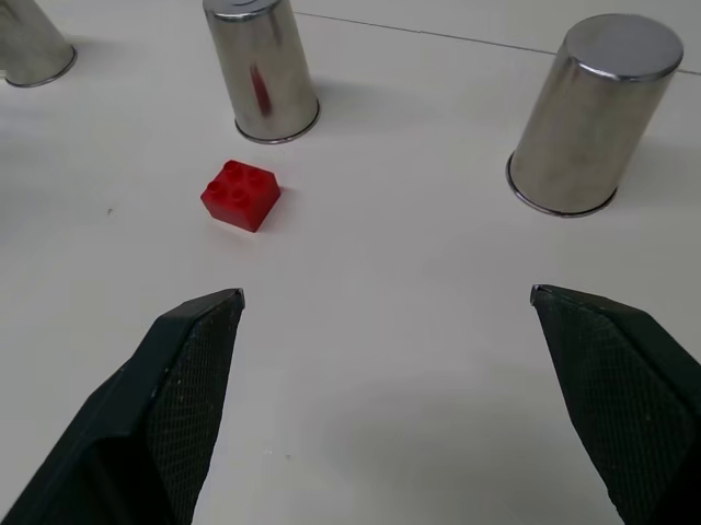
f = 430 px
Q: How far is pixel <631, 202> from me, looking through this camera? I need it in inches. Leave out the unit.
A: 9.2
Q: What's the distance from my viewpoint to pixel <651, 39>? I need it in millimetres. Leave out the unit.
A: 180
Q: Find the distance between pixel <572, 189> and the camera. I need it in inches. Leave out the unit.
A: 8.7
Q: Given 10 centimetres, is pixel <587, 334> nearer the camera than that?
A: Yes.
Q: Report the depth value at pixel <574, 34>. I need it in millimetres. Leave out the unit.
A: 185
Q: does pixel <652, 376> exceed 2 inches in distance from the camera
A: Yes.
